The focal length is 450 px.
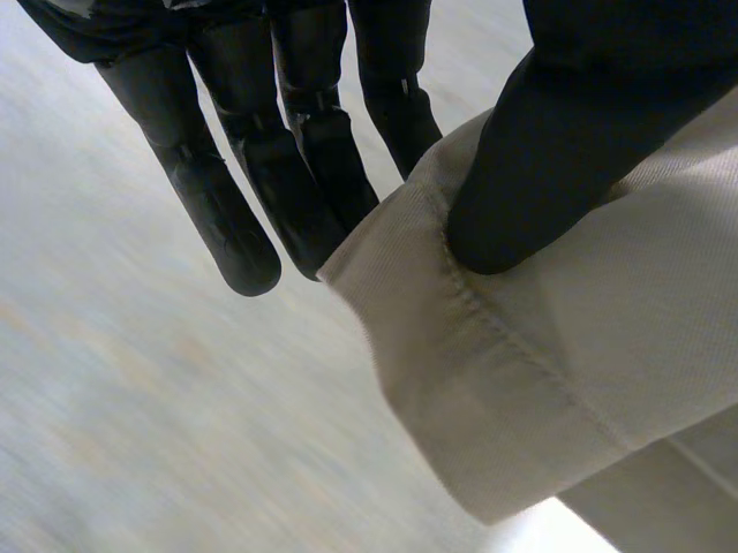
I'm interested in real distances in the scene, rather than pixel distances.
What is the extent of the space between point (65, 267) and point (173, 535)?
31.7 cm

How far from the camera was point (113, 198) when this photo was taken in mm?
529

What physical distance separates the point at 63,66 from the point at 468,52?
52.0cm

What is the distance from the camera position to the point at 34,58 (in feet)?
1.81

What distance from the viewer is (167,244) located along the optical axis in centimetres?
52.6

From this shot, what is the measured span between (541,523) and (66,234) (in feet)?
2.01

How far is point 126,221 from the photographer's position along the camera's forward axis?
0.53 metres

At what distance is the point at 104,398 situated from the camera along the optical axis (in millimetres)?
487

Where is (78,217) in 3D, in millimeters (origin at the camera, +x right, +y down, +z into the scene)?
(-338, -74, 521)

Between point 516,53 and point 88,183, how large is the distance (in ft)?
1.91

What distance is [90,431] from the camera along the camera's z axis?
0.48 meters

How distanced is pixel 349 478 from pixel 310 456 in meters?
0.05

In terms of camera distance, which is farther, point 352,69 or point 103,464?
point 352,69

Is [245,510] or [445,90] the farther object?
[445,90]

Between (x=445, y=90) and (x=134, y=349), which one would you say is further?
(x=445, y=90)

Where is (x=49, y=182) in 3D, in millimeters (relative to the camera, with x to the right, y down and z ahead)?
(-376, -115, 525)

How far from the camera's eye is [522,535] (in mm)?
481

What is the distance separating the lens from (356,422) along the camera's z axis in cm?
51.0

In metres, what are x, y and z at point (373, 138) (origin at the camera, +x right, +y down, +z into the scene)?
(0.004, -0.182, 0.580)

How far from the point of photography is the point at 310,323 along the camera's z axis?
52.6 cm

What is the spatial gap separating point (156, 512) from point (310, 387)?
0.669 ft
